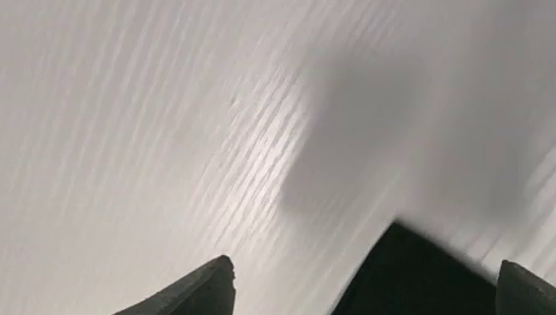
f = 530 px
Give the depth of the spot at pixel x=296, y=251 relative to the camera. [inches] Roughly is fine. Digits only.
7
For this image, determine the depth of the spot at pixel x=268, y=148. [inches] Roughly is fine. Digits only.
7
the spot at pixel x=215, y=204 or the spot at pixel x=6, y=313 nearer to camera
spot at pixel x=215, y=204
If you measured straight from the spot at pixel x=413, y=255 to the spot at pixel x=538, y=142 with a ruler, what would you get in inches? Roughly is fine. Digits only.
2
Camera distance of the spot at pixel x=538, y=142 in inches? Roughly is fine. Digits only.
6
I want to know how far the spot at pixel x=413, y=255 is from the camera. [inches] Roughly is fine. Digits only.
7
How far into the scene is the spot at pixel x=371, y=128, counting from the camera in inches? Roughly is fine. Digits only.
6
